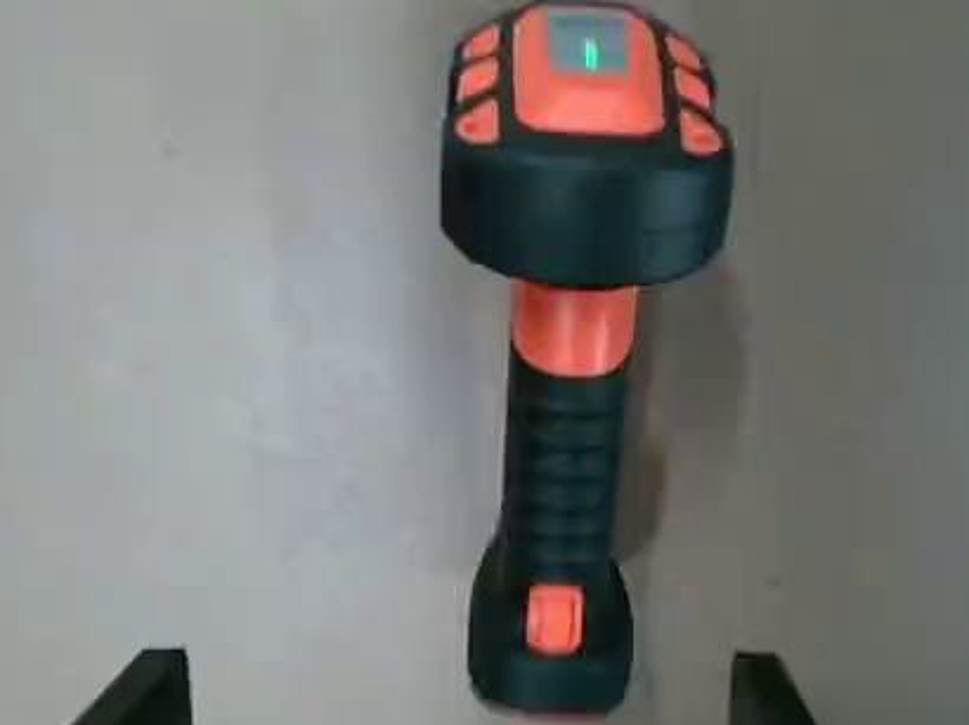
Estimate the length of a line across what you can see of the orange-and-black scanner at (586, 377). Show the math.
Actual size ~ 20.3 cm
Opposite edges: (586, 1), (586, 714)
Size in the image = 714 - 1 = 713 px
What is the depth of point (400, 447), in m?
0.332
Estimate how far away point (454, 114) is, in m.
0.234
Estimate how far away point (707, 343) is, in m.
0.320
